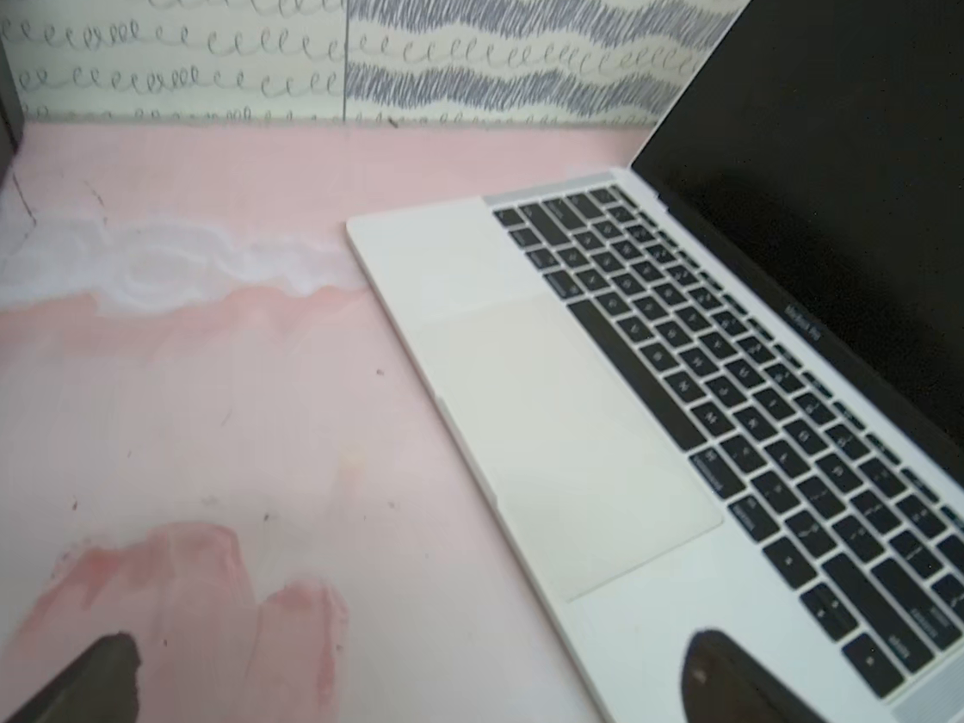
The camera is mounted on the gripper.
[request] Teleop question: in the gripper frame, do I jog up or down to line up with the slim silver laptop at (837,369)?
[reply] Down
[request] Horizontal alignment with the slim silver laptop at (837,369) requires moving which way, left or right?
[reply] Right
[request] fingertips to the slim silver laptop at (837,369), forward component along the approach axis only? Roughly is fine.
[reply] 21 centimetres
